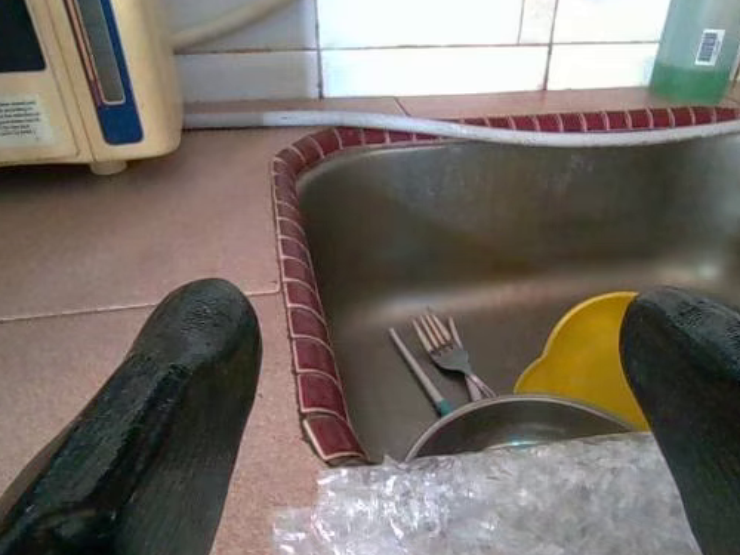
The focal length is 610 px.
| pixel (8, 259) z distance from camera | 269 mm. |
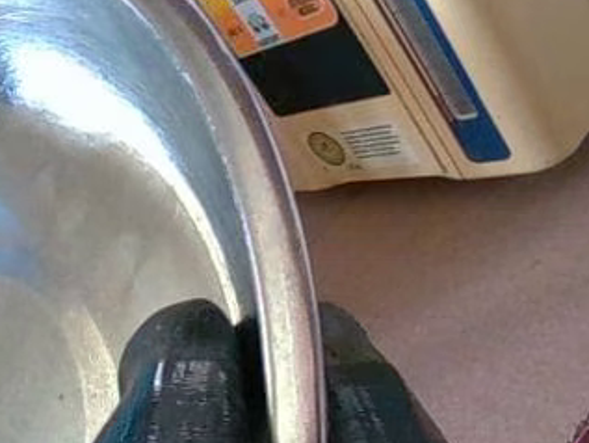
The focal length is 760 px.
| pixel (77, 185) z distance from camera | 137 mm. |
